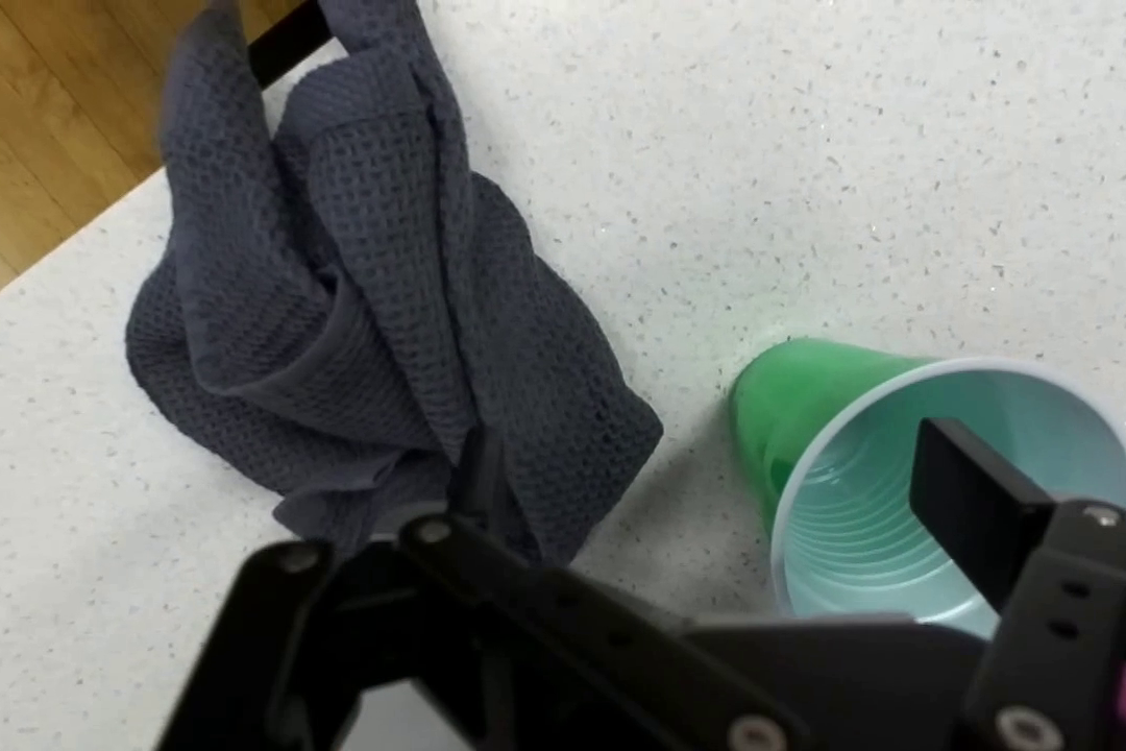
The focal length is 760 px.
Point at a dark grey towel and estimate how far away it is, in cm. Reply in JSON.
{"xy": [382, 261], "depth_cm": 20.4}
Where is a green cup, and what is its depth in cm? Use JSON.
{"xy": [830, 391], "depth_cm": 19.6}
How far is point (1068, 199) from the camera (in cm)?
28.5
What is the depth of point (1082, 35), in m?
0.27
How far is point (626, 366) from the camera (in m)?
0.29
